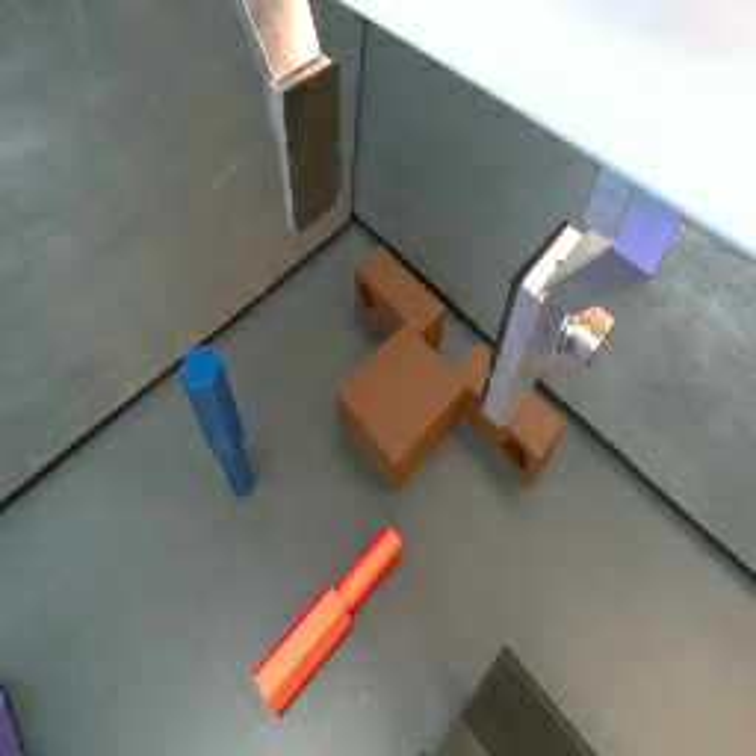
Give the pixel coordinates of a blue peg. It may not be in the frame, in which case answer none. (220, 417)
